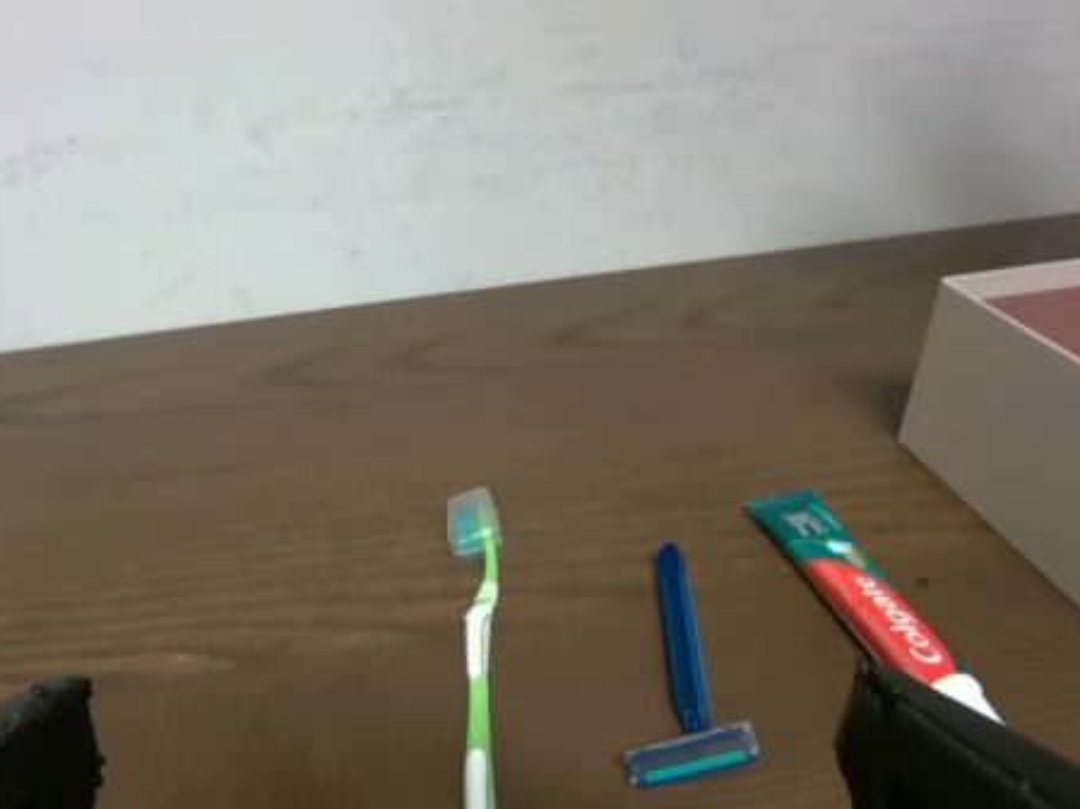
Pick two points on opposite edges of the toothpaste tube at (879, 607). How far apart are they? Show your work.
Real span ≈ 2.3 cm
Endpoints: (850, 633), (896, 593)
Apparent span = √((896 − 850)² + (633 − 593)²) = 61 px
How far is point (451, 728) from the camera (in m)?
0.287
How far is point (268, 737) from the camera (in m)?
0.291
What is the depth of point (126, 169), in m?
0.538
